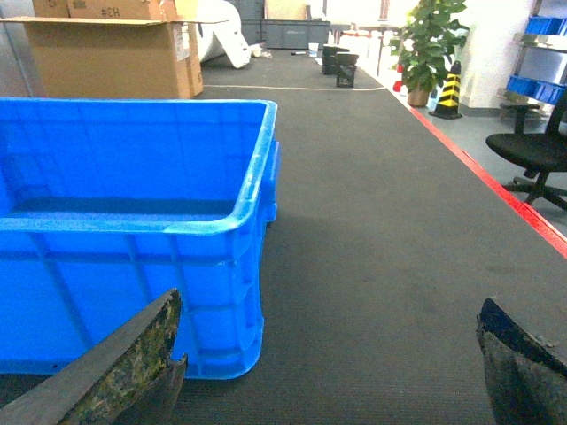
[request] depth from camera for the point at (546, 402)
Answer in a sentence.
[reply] The point at (546, 402) has a depth from the camera of 0.071m.
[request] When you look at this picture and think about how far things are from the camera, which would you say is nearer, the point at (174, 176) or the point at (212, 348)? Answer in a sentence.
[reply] Comparing how far the point at (174, 176) and the point at (212, 348) are from the camera, the nearer is the point at (212, 348).
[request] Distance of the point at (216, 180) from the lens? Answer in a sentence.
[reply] In this image, the depth of the point at (216, 180) is roughly 0.549m.
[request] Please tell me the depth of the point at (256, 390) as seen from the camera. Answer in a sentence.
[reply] Measured from the camera, the point at (256, 390) is 0.311m away.
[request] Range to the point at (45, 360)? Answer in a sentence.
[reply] The z-distance from the camera to the point at (45, 360) is 0.306m.
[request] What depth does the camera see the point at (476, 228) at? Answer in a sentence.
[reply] From the viewpoint of this photo, the point at (476, 228) is 0.541m away.
